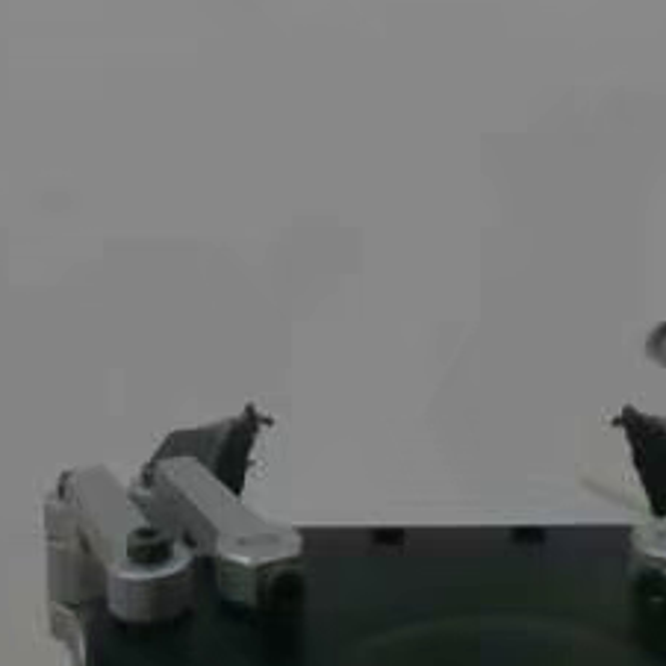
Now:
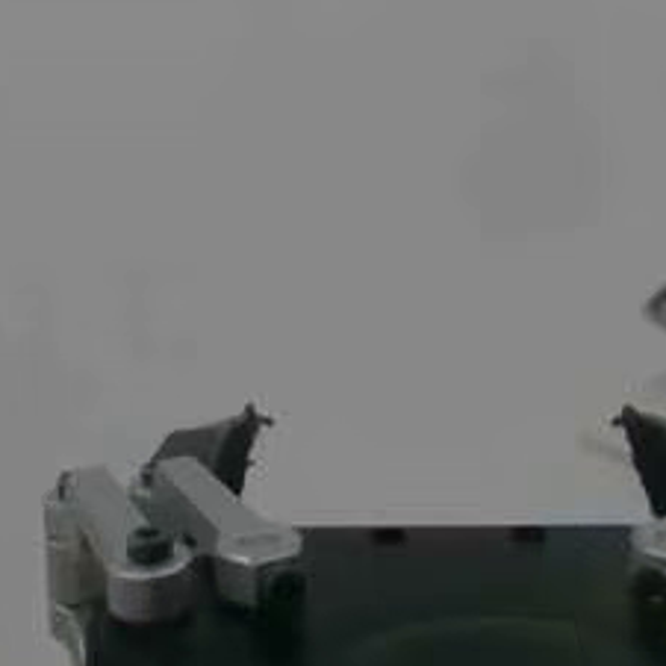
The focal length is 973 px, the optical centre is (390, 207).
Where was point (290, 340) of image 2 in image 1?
[284, 361]
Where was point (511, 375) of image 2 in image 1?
[507, 398]
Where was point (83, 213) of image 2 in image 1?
[76, 231]
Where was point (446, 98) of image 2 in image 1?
[444, 118]
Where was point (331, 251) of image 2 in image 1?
[326, 272]
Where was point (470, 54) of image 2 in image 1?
[468, 74]
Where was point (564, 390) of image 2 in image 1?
[560, 414]
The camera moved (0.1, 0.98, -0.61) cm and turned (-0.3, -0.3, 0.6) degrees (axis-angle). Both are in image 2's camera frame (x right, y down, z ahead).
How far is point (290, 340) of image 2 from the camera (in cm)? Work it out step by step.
Same point in image 1: (284, 361)
Lens distortion: small
Without the rotation = (284, 361) rotated by (0.3, 0.3, -0.6) degrees = (291, 357)
Disparity in y = 357 - 340 = 17 px
Pixels from centre = 357 - 207 = 150 px
Depth = (focal length × move down - pixels from centre × move ahead) / disparity = (973 × 0.98 - 150 × (-0.61)) / 17 = (953.54 - (-91.5)) / 17 = 1045.04 / 17 = 61.5 cm
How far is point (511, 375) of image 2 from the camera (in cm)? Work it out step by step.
Same point in image 1: (507, 398)
Lens distortion: small
Without the rotation = (507, 398) rotated by (0.3, 0.3, -0.6) degrees = (514, 392)
Disparity in y = 392 - 375 = 17 px
Pixels from centre = 392 - 207 = 185 px
Depth = (focal length × move down - pixels from centre × move ahead) / disparity = (973 × 0.98 - 185 × (-0.61)) / 17 = (953.54 - (-112.85)) / 17 = 1066.39 / 17 = 62.7 cm
